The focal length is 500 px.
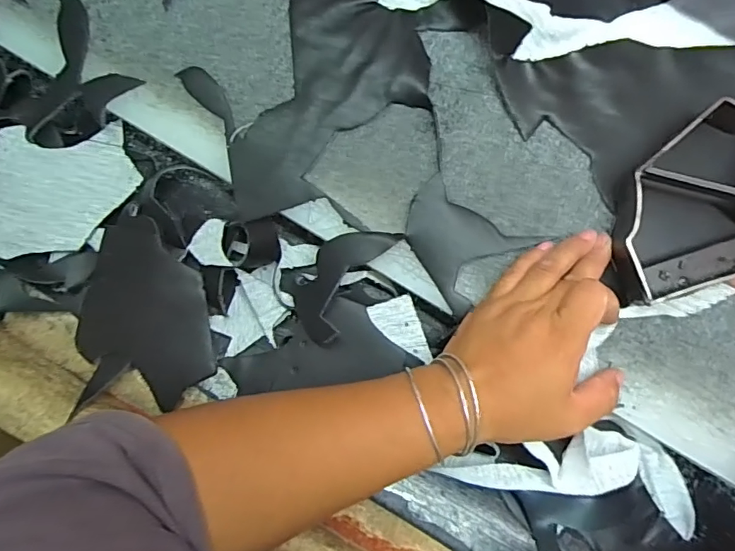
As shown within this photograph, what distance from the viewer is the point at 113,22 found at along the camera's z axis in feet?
1.22

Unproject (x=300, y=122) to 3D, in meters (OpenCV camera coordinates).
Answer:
(-0.049, -0.112, 0.367)

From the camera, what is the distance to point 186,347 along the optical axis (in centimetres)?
37.1

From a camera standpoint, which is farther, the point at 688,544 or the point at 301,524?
the point at 688,544

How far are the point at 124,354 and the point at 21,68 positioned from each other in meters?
0.24

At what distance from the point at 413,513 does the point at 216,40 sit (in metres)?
0.38

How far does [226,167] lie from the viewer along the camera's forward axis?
1.200 ft

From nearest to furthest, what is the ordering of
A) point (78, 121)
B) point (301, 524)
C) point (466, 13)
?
1. point (301, 524)
2. point (466, 13)
3. point (78, 121)

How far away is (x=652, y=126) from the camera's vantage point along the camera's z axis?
13.80 inches

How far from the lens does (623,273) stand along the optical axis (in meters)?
0.34

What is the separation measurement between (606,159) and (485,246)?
0.11m

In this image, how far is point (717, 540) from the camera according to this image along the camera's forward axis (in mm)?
369

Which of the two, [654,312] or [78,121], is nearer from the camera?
[654,312]

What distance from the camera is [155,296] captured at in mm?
374

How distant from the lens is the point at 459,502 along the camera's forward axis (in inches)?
14.47

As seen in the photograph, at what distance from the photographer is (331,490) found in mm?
269

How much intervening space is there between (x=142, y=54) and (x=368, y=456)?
32.3cm

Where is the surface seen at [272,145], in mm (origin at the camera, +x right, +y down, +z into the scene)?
(-69, -95, 366)

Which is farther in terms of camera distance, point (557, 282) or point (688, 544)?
point (688, 544)

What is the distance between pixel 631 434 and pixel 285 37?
1.297ft

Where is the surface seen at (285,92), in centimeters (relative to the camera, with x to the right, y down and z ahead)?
(-6.0, -13.5, 37.1)

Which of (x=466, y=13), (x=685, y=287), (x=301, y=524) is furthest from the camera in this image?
(x=466, y=13)

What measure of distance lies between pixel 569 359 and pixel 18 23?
44.7 centimetres
